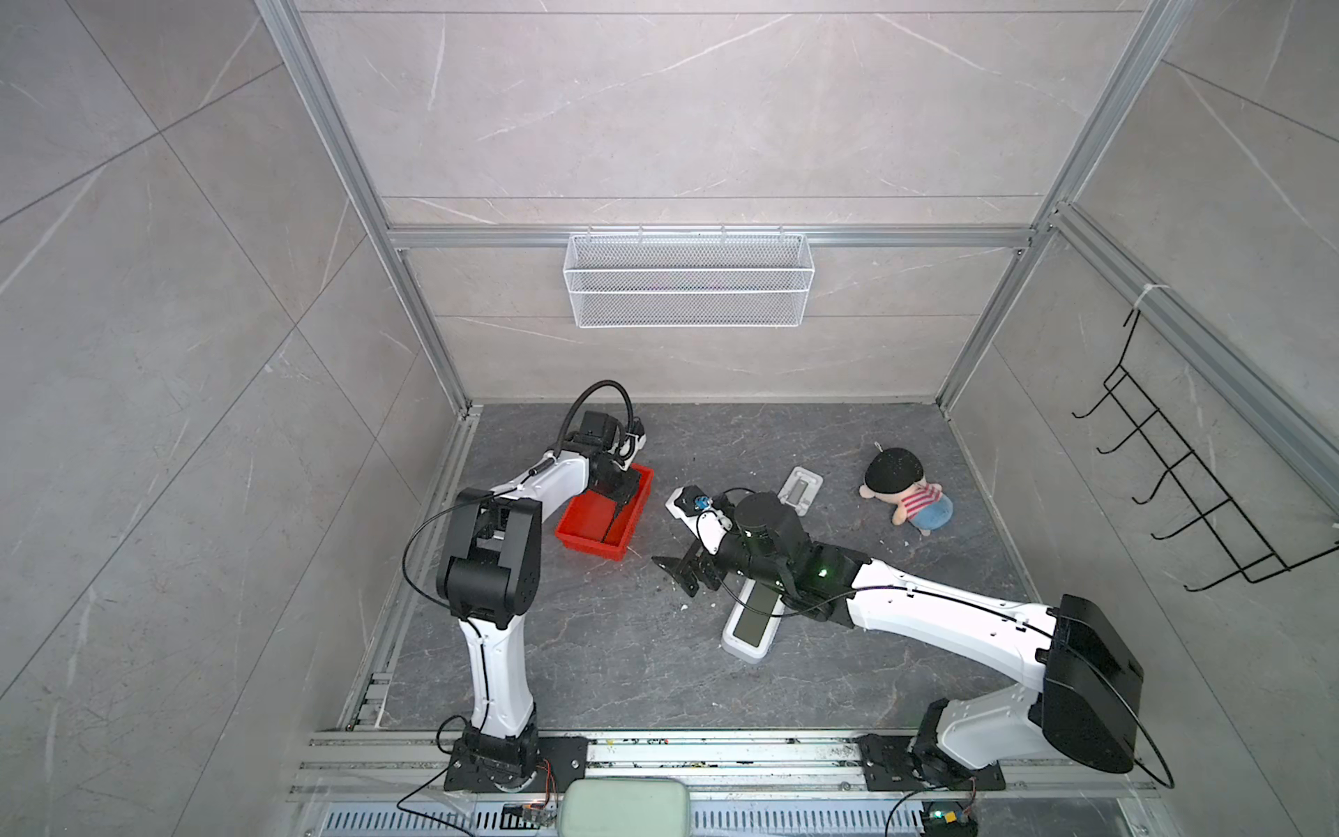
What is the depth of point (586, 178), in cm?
87.4
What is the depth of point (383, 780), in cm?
74.2
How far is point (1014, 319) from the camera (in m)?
1.044
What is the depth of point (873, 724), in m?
0.793
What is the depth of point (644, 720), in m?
0.794
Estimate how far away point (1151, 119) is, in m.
0.749
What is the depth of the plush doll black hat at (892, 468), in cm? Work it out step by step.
Endpoints: (865, 478), (920, 459)
Physical span ≈ 11.0 cm
Span in pixels = √((920 − 865)² + (478 − 459)²) = 58 px
Focal length ≈ 510 px
Distance = focal length × physical span / span in pixels = 510 × 11.0 / 58 = 96.7 cm
